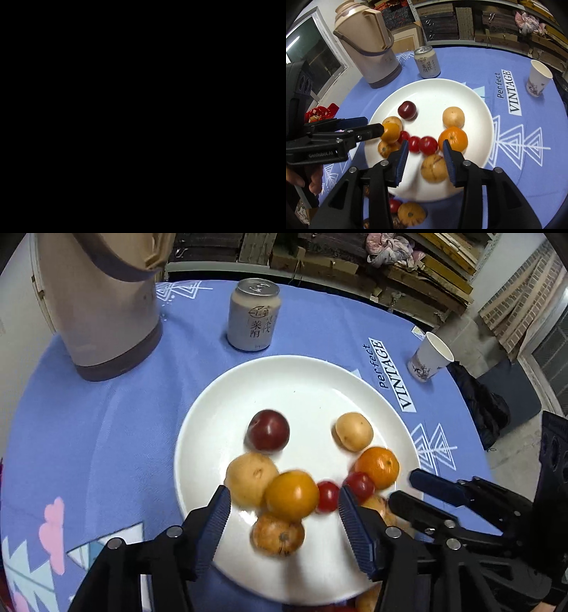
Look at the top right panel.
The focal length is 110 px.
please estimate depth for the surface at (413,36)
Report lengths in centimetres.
97.1

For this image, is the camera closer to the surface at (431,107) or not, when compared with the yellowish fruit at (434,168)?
Nope

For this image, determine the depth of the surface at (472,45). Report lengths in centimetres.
90.0

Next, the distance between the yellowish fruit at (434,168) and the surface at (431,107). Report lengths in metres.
0.142

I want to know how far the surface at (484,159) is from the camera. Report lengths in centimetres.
13.0

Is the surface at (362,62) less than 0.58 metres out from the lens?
Yep

